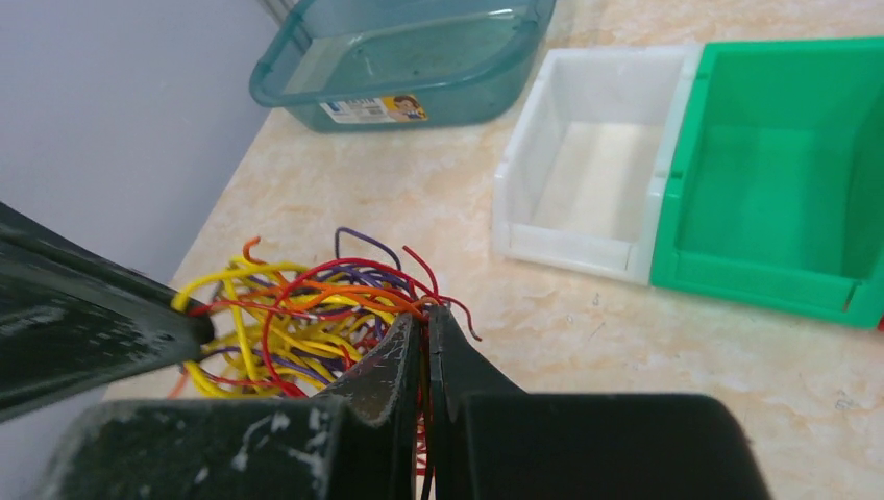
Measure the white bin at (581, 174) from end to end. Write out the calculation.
Real size ~ 18.7 cm
Edges: (562, 267), (613, 47)
Size in pixels = sqrt((613 - 562)**2 + (267 - 47)**2) = 226 px
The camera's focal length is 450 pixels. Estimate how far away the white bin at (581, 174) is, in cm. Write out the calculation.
Depth = focal length * real size / size in pixels = 450 * 18.7 / 226 = 37.2 cm
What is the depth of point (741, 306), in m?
0.309
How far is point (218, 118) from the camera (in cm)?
64.7
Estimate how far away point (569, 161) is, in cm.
42.1
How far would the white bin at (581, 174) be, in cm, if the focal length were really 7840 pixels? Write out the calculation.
Depth = focal length * real size / size in pixels = 7840 * 18.7 / 226 = 648.7 cm
